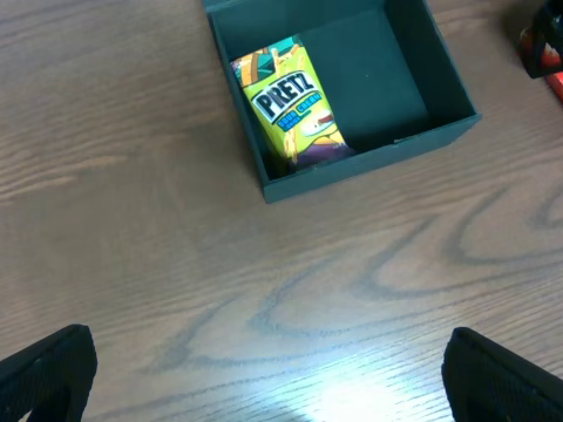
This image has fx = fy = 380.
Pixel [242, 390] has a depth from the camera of 372 mm.
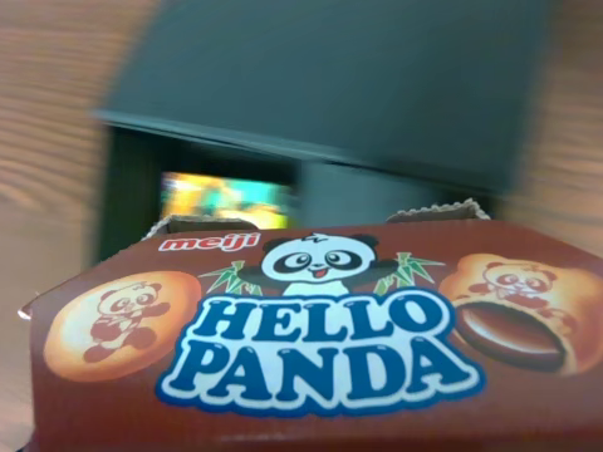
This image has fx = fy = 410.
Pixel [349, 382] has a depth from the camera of 61 mm.
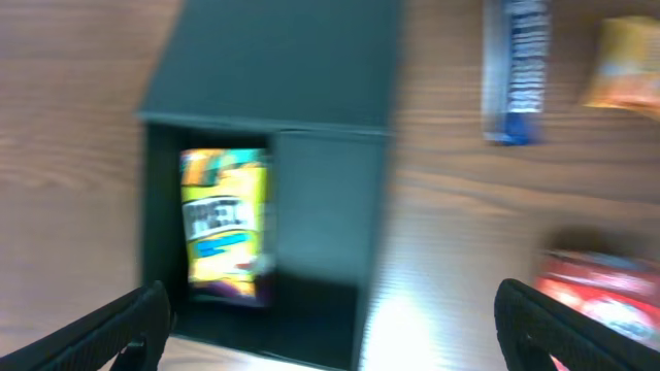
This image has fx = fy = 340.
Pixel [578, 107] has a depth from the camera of 274 mm.
